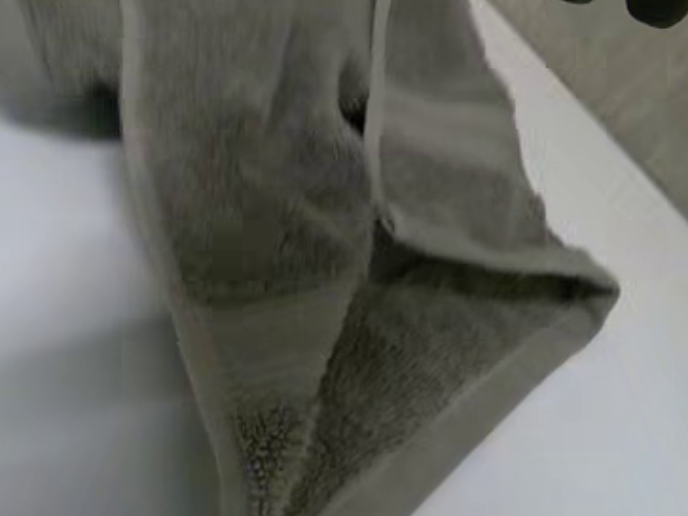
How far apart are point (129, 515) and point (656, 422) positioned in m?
0.27

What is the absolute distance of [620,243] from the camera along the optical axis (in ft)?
1.57

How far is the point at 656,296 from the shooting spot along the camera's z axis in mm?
459

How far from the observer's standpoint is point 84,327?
0.753 feet

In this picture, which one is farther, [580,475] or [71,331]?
[580,475]

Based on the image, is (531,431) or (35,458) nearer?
(35,458)

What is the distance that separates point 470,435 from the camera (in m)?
0.28

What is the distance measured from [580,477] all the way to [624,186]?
0.973ft

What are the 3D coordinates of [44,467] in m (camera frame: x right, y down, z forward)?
(-0.077, 0.054, 0.200)

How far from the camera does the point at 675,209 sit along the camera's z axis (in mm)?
576

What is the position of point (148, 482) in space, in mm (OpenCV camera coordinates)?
(-53, 61, 212)

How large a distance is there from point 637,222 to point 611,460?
23.6cm

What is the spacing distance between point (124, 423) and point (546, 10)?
52.7cm

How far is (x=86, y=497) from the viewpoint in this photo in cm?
20.0

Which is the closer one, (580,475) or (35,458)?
(35,458)

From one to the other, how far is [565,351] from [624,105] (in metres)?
0.32

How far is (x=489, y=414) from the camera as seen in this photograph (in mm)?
292

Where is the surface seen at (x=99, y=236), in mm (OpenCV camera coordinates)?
(-82, -8, 252)

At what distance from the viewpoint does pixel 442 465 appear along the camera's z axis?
0.26m

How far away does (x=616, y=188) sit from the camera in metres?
0.54
